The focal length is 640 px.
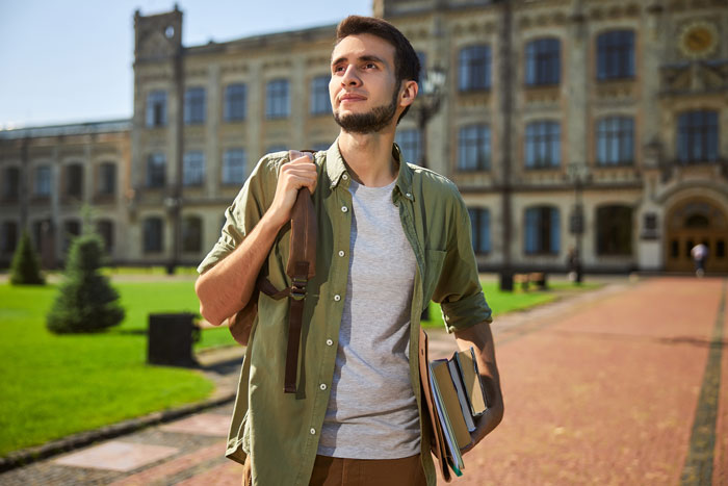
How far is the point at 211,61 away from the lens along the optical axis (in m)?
38.2

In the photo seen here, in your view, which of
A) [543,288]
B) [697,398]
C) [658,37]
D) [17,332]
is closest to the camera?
[697,398]

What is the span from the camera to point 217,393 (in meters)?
6.53

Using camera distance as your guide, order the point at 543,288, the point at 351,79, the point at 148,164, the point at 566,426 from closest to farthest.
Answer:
the point at 351,79 < the point at 566,426 < the point at 543,288 < the point at 148,164

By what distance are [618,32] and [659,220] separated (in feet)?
30.0

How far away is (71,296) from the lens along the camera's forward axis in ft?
36.7

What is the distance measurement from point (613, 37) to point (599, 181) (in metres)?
6.90

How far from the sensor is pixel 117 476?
14.0ft

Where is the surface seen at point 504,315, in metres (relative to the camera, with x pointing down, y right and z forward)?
(1.57, 3.03, 13.70)

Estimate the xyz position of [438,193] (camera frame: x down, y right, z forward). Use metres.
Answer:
(-0.16, 0.24, 2.03)

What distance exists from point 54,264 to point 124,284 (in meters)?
19.2

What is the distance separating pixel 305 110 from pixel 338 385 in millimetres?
35624

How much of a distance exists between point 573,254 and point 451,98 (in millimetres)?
10855

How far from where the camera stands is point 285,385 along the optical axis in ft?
5.58

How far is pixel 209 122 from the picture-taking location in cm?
3834

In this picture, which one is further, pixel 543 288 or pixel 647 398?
pixel 543 288

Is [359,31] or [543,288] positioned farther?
[543,288]

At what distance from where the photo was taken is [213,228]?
123ft

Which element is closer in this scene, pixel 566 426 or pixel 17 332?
pixel 566 426

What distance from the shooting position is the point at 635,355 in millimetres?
8961

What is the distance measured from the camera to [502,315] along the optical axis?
13664mm

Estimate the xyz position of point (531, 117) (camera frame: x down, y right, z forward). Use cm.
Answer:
(-621, 829, 3142)

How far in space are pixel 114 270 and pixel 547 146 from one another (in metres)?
24.3
